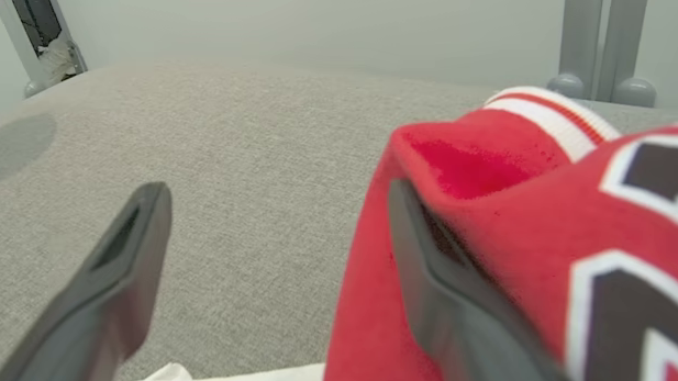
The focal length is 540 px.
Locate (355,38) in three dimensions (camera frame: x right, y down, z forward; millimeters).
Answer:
(23, -212, 759)

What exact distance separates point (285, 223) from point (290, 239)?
13 millimetres

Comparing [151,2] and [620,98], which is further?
[151,2]

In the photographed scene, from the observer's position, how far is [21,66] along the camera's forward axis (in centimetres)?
85.3

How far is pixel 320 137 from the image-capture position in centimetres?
34.9

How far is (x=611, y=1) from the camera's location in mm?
590

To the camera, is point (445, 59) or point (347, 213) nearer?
point (347, 213)

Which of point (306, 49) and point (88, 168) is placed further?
point (306, 49)

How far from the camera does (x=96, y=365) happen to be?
7.2 cm

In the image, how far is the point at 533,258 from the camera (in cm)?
8.5

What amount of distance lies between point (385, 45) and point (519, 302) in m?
0.693

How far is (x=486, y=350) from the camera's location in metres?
0.077

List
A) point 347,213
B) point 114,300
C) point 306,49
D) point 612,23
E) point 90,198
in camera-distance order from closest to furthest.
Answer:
point 114,300 → point 347,213 → point 90,198 → point 612,23 → point 306,49

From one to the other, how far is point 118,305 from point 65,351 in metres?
0.012

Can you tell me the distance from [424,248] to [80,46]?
118.8 cm

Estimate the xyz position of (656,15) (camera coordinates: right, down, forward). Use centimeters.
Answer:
(31.5, -17.6, 57.8)

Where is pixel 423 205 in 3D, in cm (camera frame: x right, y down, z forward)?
(1.5, 0.3, 10.3)

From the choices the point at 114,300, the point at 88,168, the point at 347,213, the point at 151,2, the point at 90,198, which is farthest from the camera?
the point at 151,2

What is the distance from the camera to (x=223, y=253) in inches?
10.48

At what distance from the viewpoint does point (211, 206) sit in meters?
0.298

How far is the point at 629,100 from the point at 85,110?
0.563m

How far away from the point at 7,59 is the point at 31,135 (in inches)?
21.05

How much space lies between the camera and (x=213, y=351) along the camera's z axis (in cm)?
22.1
